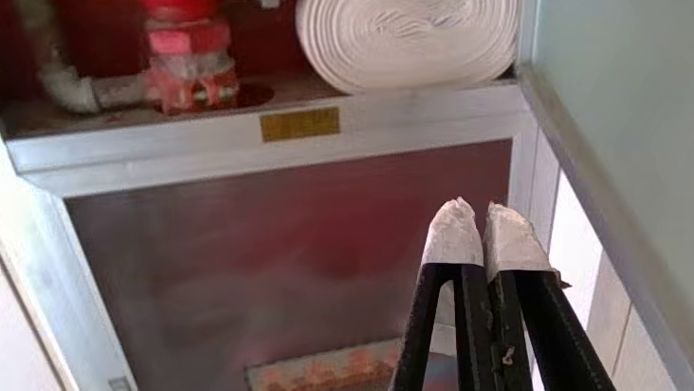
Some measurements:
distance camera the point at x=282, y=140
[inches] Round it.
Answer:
29 inches
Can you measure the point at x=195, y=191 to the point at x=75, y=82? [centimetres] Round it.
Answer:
18 centimetres
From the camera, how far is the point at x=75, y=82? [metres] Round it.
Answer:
0.75 metres
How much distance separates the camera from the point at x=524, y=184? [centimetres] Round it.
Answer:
81 centimetres
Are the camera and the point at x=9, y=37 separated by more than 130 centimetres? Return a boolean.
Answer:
False
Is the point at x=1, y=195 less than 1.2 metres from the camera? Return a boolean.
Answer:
True
